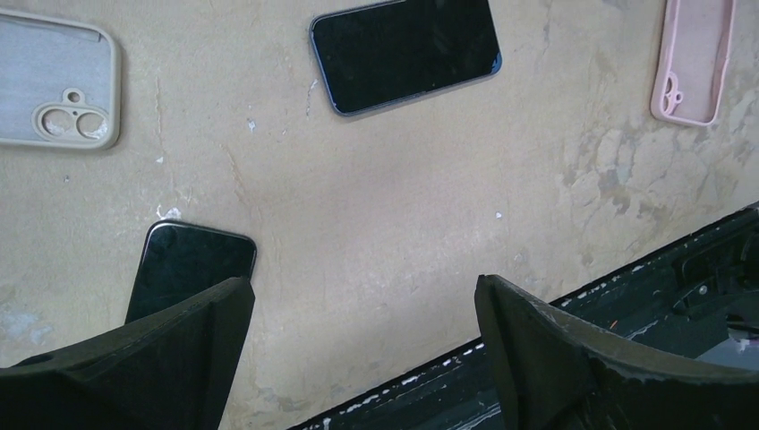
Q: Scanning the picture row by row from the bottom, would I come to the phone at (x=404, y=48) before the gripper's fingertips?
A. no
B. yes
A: A
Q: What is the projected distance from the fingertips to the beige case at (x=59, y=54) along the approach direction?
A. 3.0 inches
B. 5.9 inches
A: B
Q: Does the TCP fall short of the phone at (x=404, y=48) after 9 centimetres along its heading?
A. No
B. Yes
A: B
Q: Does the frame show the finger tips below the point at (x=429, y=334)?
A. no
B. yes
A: A
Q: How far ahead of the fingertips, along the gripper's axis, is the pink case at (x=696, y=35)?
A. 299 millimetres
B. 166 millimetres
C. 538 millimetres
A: A
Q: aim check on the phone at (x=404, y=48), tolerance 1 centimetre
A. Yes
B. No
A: B
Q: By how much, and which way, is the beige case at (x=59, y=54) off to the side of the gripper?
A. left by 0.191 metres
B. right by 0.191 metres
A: A
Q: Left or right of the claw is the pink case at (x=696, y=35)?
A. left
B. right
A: B
